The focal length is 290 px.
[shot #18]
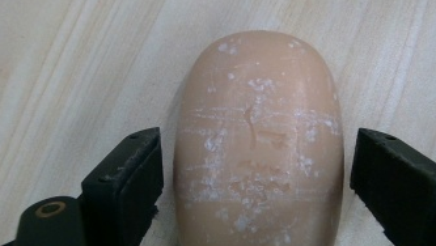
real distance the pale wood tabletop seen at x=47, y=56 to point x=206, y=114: 86 millimetres
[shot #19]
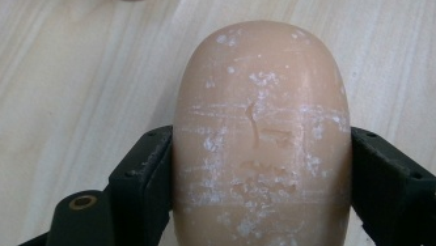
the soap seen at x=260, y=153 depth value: 73 millimetres
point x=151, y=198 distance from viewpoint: 71 millimetres
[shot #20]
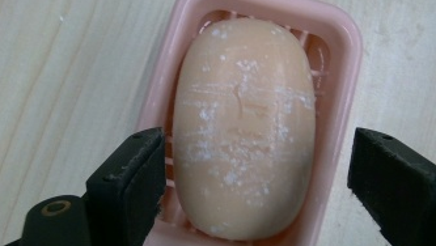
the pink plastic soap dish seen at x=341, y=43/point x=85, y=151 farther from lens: point x=85, y=151
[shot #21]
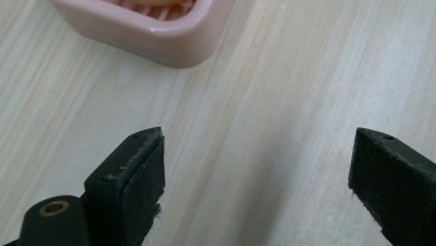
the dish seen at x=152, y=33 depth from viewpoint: 121 millimetres
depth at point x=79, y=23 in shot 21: 142 millimetres
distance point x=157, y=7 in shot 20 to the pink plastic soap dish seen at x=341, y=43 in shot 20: 98 millimetres
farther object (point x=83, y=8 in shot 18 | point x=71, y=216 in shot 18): point x=83, y=8 in shot 18
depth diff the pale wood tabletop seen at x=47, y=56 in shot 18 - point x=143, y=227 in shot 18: 50 millimetres
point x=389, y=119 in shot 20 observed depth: 148 millimetres
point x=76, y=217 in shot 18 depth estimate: 62 millimetres
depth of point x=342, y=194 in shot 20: 145 millimetres
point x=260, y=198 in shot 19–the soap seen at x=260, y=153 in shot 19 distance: 11 millimetres
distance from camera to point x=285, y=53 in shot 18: 96 millimetres
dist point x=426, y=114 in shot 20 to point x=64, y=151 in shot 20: 195 millimetres
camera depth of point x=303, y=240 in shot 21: 136 millimetres
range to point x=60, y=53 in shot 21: 155 millimetres
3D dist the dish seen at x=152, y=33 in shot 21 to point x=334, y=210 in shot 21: 119 millimetres
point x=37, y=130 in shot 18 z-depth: 123 millimetres
